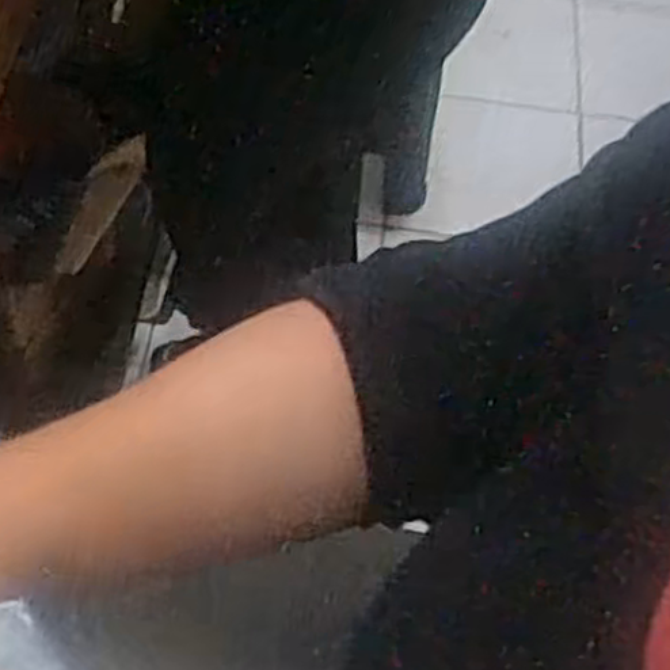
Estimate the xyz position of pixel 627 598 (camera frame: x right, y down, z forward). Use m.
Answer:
(0.093, 0.084, 0.360)

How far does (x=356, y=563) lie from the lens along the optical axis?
0.377 metres

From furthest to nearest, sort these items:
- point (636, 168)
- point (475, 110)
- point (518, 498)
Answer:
point (475, 110)
point (518, 498)
point (636, 168)

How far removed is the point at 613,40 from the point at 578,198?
4.732 feet

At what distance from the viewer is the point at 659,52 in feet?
5.587

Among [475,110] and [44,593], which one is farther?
[475,110]

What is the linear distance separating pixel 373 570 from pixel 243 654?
52 millimetres

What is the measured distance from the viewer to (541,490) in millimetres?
372

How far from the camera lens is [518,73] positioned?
1715mm

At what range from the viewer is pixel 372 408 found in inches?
15.34

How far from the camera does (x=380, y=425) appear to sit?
0.387 metres

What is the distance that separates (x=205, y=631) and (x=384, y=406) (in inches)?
3.87

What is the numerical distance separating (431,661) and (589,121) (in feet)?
4.227

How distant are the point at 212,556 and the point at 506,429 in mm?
110

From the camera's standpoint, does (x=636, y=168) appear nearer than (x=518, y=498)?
Yes

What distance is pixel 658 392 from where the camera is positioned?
1.173ft

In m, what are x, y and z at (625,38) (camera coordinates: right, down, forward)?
(0.460, -0.469, 1.684)

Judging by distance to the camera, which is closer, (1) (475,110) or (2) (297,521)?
(2) (297,521)

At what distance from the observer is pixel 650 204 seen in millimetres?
342

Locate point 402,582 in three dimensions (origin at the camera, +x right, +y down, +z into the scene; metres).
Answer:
(0.022, 0.083, 0.375)

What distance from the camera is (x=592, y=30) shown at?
1.675 meters

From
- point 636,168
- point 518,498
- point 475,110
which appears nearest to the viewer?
point 636,168

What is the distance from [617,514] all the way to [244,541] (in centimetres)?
12.4
